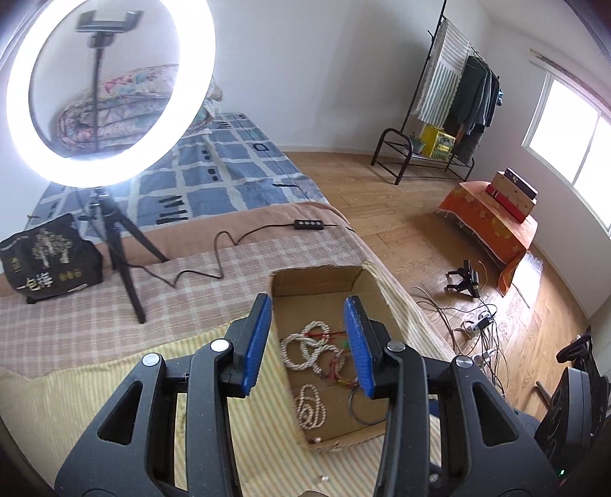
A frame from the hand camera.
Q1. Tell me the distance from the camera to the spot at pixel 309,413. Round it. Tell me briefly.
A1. Maybe 10 inches.

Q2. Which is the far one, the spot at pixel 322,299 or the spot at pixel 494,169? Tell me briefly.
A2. Looks like the spot at pixel 494,169.

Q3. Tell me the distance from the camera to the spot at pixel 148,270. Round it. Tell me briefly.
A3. I'd estimate 14 inches.

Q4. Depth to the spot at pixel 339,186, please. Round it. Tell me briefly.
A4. Estimated at 57 inches.

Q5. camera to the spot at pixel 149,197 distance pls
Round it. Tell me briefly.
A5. The camera is 21 inches from the spot at pixel 149,197.

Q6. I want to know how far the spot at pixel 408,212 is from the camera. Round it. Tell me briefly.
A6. It's 56 inches away.

